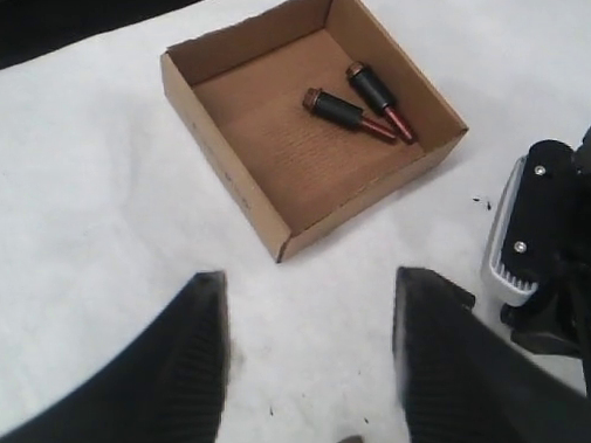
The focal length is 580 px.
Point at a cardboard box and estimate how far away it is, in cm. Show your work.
Pixel: (300, 173)
Opposite edges: (255, 17), (375, 202)
Apparent size = √((375 - 255)² + (202 - 17)²) = 221 px
Physical size ≈ 15.4 cm
Distance from the camera = focal length · physical size / apparent size = 580 · 15.4 / 221 = 40.4 cm
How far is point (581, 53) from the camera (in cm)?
49.9
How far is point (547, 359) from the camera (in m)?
0.37
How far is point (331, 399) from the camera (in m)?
0.34
